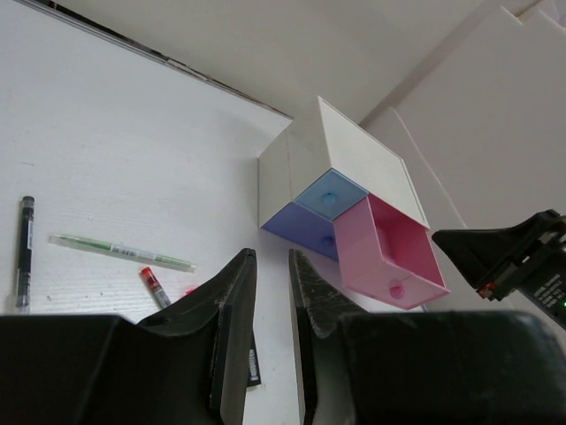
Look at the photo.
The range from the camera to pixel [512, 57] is 29 in.
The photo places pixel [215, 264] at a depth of 17 in.
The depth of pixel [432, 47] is 33 in.
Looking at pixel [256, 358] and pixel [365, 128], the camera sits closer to pixel [256, 358].
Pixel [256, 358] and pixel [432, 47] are 32 in apart.
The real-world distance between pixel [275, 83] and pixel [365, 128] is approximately 14 in.
